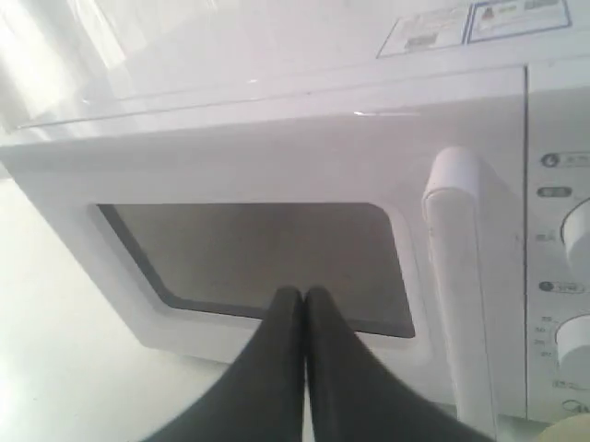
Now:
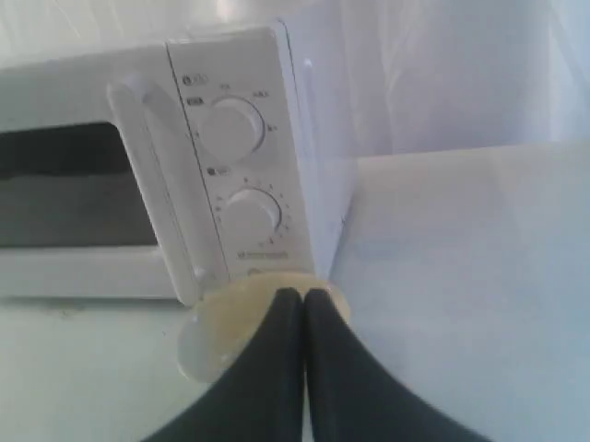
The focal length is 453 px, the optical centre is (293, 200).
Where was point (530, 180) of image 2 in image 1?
out of view
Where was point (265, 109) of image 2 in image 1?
out of view
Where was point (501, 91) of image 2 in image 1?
out of view
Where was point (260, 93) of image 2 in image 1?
out of view
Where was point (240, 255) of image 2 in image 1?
[556, 383]
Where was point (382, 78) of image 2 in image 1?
out of view
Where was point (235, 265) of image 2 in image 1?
[539, 390]
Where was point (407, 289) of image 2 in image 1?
out of view
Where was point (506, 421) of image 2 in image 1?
out of view
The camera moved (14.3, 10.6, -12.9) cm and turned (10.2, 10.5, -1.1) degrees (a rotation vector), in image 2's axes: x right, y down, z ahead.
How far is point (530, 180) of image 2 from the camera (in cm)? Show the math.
Match in image 1: out of view, so can't triangulate
Estimated depth ≈ 60.1 cm
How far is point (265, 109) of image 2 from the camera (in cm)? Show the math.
Match in image 1: out of view, so can't triangulate
Estimated depth ≈ 32.3 cm
